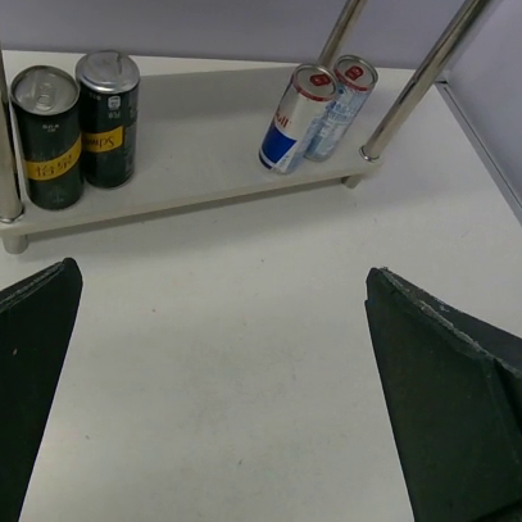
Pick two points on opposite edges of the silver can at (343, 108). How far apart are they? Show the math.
True size ≈ 13.1 cm
Edges: (327, 158), (361, 58)
Size in the image = sqrt((361 - 327)^2 + (158 - 58)^2) = 106 px
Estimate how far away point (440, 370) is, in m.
0.095
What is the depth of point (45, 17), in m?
0.676
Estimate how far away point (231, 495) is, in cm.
47.3
